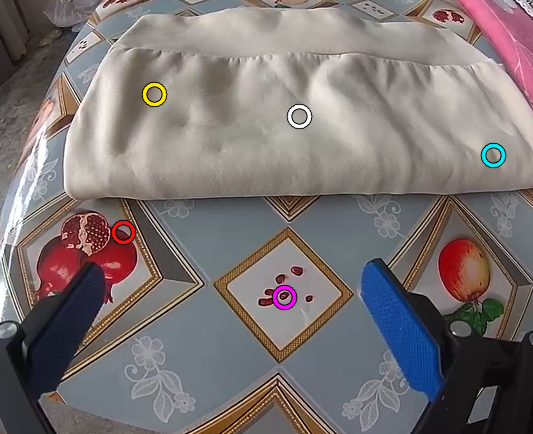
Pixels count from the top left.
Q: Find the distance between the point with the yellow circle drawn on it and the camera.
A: 25.3 centimetres
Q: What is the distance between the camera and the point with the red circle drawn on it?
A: 22.2 centimetres
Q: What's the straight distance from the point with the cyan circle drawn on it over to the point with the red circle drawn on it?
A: 32.3 centimetres
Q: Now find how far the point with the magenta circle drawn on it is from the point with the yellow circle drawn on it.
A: 20.0 centimetres
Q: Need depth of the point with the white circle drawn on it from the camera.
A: 25.2 centimetres
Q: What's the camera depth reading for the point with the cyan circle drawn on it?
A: 23.5 centimetres
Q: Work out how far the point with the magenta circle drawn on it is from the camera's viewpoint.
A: 20.8 centimetres
